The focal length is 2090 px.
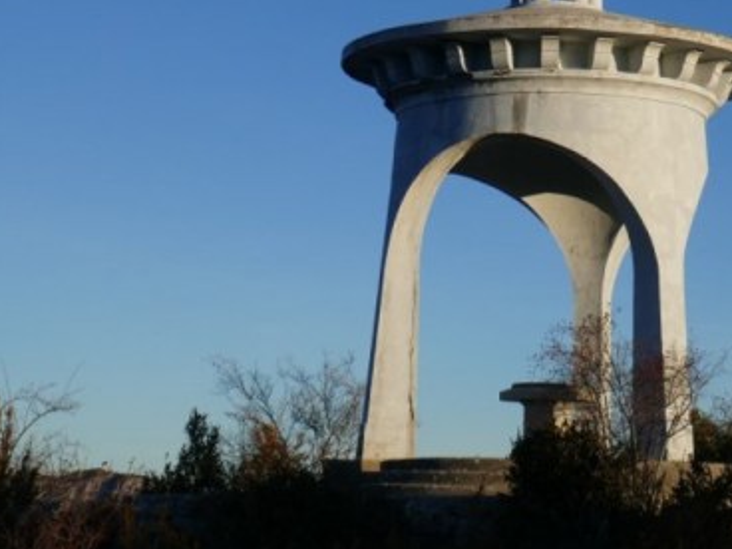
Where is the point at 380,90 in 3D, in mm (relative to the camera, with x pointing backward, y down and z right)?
(-27917, -2460, 198)

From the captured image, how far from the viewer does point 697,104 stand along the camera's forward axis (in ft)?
88.8

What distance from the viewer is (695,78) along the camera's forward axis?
2707 cm

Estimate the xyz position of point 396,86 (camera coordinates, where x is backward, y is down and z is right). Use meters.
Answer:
(-27.29, -2.46, 0.40)

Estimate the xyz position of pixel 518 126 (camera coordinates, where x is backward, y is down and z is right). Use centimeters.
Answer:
(-2609, -186, 191)

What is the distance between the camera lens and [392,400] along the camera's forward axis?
2688 centimetres

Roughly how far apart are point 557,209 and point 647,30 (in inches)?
207

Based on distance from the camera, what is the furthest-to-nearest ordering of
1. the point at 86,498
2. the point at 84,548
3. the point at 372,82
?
the point at 372,82
the point at 86,498
the point at 84,548

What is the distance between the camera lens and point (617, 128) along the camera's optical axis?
26072mm

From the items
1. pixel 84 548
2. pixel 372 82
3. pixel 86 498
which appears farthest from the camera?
pixel 372 82

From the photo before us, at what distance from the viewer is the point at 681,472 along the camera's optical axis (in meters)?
23.9

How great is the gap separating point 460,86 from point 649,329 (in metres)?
3.89

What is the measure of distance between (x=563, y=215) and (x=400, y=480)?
670cm

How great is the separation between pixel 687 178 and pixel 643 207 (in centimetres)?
99

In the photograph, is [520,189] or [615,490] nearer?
[615,490]

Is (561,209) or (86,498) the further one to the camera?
(561,209)

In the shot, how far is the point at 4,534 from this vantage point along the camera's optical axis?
20.5m

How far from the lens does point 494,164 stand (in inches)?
1182

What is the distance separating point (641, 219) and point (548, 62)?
2.30m

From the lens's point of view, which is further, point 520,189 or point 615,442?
point 520,189

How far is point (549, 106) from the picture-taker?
2602cm

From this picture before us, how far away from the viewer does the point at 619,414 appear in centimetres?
2711

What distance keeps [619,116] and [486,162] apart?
4.09 meters
